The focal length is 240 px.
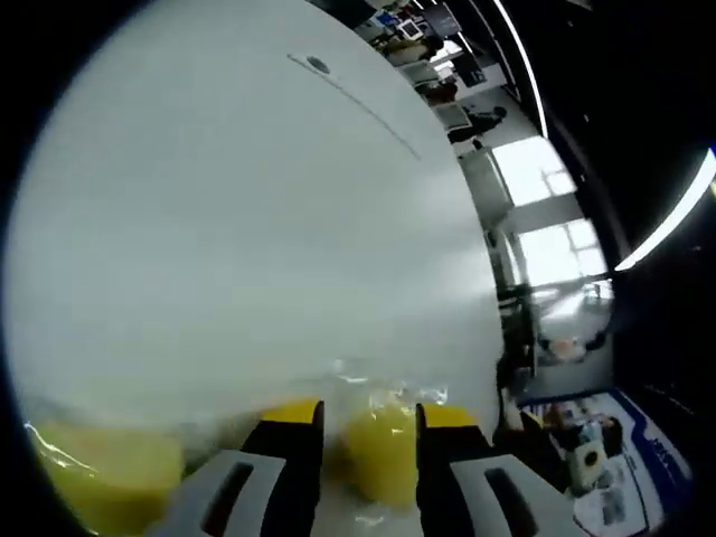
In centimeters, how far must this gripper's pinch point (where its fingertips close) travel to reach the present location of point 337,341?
3.4

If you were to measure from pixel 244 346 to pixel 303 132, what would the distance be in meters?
0.170

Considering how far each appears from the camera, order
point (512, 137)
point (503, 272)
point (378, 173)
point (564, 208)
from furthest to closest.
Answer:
point (512, 137)
point (564, 208)
point (503, 272)
point (378, 173)

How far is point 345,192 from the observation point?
0.187 m

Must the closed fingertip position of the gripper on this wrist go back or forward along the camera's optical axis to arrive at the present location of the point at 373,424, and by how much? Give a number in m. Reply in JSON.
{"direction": "forward", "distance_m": 0.026}

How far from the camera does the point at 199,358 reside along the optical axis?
0.268 feet

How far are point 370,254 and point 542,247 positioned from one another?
4388 mm

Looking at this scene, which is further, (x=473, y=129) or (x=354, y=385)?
(x=473, y=129)

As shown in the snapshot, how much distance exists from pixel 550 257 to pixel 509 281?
8.485ft

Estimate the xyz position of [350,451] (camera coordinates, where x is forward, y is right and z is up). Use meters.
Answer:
(0.130, -0.013, -0.109)

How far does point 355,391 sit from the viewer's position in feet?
0.493

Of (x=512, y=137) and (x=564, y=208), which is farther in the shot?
(x=512, y=137)

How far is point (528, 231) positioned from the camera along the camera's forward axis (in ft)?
11.417

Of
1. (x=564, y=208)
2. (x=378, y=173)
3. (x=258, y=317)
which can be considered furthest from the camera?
(x=564, y=208)

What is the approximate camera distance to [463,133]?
241.8cm

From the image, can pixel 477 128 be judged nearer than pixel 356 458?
No

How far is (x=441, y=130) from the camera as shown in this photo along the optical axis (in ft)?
2.384

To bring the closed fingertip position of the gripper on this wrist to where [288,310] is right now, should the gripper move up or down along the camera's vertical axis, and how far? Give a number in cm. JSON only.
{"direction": "up", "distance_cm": 3.8}

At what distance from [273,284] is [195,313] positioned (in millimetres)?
47

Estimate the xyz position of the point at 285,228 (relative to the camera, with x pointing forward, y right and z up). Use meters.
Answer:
(0.135, -0.051, 0.036)

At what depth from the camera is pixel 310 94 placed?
0.583 ft

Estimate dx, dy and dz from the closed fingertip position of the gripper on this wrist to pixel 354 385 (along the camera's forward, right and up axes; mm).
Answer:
(26, -8, -15)

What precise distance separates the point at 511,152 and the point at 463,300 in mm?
5093

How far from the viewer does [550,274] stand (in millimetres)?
3192

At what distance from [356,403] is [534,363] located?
70.9 centimetres

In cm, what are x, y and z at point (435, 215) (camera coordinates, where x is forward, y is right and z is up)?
(35.8, 10.5, 11.7)

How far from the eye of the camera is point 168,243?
0.078 metres
